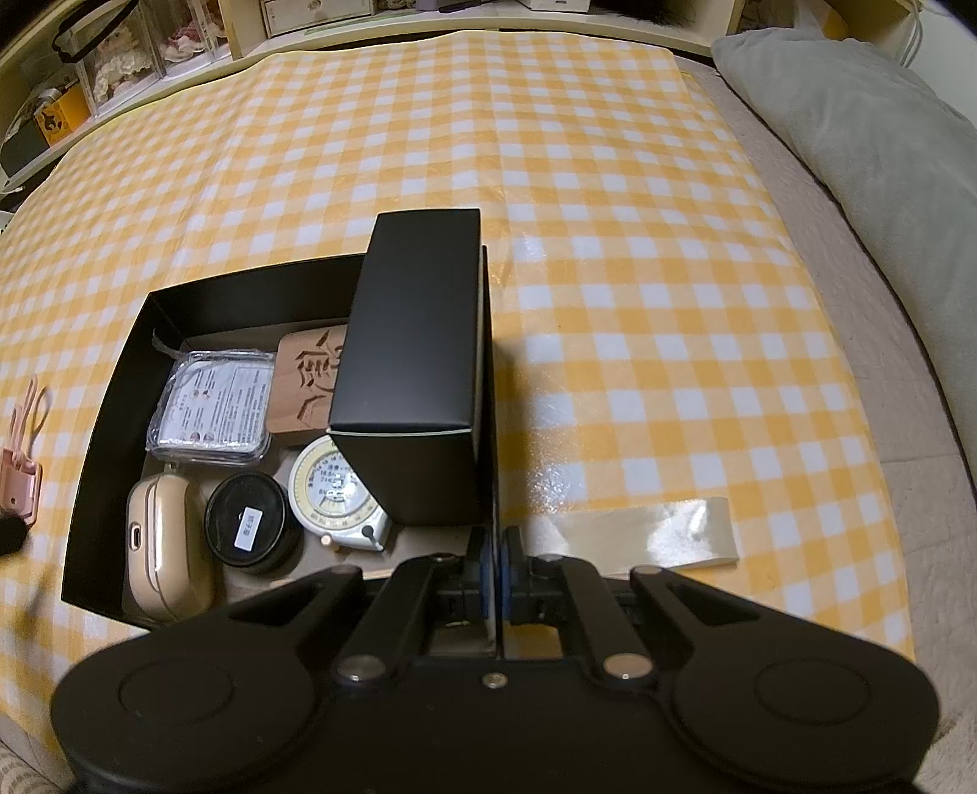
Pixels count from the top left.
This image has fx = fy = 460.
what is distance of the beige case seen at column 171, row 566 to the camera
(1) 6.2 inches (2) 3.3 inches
1

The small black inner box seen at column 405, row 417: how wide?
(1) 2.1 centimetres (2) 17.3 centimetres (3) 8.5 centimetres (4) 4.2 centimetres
4

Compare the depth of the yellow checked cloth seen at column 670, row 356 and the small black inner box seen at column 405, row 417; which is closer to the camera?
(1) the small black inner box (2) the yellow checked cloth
1

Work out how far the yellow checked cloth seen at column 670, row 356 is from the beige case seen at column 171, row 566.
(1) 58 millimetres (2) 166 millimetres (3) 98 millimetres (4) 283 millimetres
4

